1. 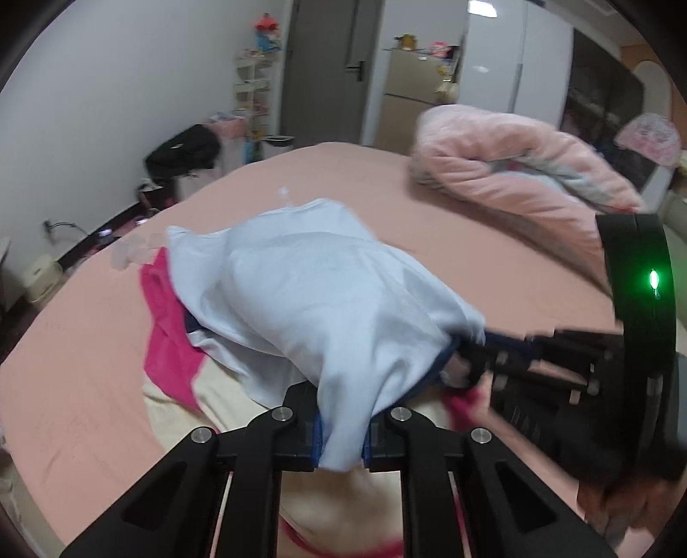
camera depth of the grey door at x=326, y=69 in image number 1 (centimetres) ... 178.8
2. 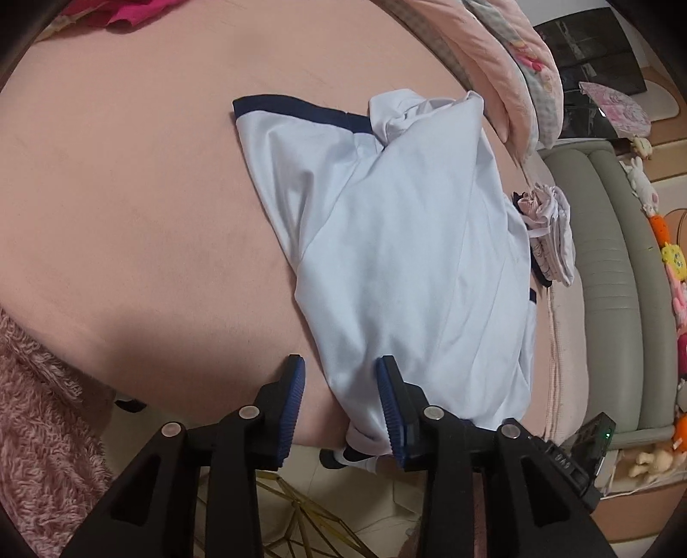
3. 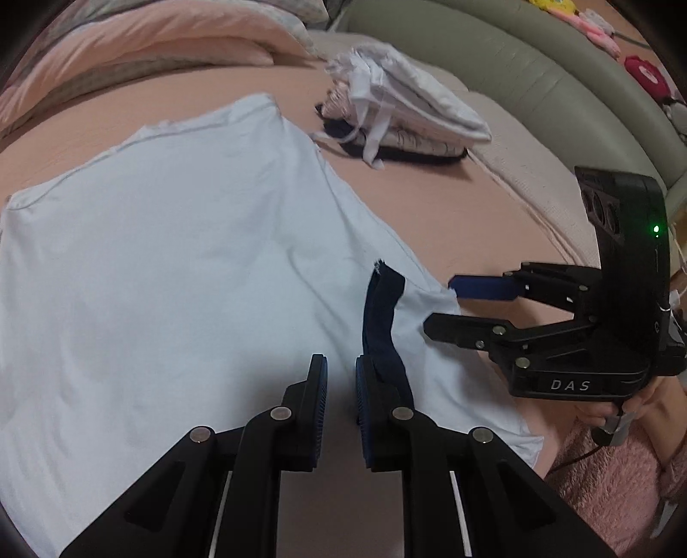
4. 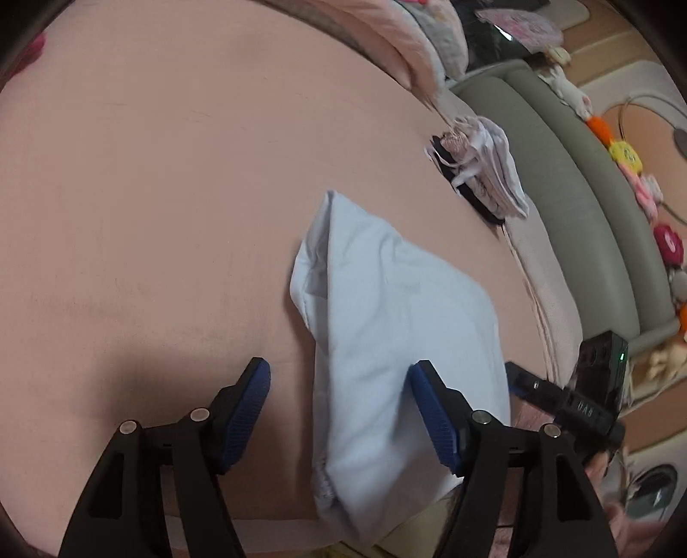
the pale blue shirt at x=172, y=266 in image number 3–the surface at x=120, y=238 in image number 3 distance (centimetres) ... 5.4
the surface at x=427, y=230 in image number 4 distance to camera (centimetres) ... 25.1
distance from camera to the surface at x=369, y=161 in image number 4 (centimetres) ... 23.1
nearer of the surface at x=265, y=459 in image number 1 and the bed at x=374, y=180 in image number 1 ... surface at x=265, y=459 in image number 1
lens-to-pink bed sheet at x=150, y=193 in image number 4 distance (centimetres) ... 9.8
